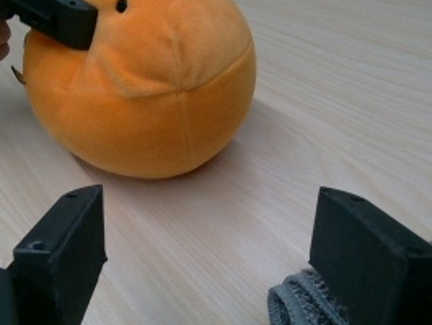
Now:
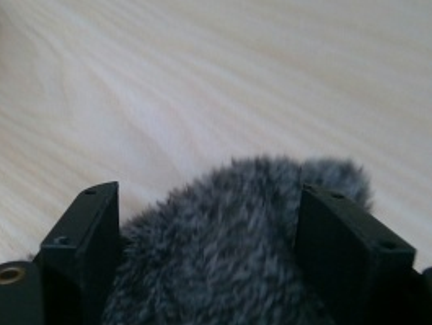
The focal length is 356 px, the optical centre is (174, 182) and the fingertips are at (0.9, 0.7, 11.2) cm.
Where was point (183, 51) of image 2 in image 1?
[413, 148]
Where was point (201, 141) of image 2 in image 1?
out of view
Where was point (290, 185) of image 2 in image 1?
out of view
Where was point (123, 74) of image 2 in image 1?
[367, 161]
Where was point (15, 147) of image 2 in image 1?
[296, 202]
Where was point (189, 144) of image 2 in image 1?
out of view
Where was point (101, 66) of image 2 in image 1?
[349, 155]
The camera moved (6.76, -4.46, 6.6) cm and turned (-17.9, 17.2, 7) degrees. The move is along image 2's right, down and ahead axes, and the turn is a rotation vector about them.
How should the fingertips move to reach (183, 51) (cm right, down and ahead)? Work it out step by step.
Match in image 1: (413, 148)
Lens distortion: small
Without the rotation = (413, 148) rotated by (17.9, -17.2, -7) degrees = (282, 19)
Parallax in x = 282 - 183 = 99 px
Pixels from centre = 282 - 174 = 108 px
Depth = (focal length × move right - pixels from centre × move ahead) / parallax = (356 × 6.76 - 108 × 6.6) / 99 = (2406.56 - 712.8) / 99 = 1693.76 / 99 = 17.1 cm
Right of the camera = (x - centre x) × depth / focal length = (183 - 174) × 17.1 / 356 = 0.4 cm
Down from the camera = (y - centre y) × depth / focal length = (51 - 182) × 17.1 / 356 = -6.3 cm
From the fingertips = (right, down, depth) - fingertips = (0.4, -6.3, 17.1) - (0.9, 0.7, 11.2) = (-0.5, -7.0, 5.9) cm
Is that point where the fingertips would close? no
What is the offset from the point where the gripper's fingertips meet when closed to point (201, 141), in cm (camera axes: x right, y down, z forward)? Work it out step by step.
Match in image 1: out of view, so can't triangulate
Estimated depth ≈ 14.4 cm
Right of the camera = (x - centre x) × depth / focal length = (201 - 174) × 14.4 / 356 = 1.1 cm
Down from the camera = (y - centre y) × depth / focal length = (141 - 182) × 14.4 / 356 = -1.7 cm
From the fingertips = (right, down, depth) - fingertips = (1.1, -1.7, 14.4) - (0.9, 0.7, 11.2) = (0.2, -2.4, 3.2) cm
Is that point where the fingertips would close? no
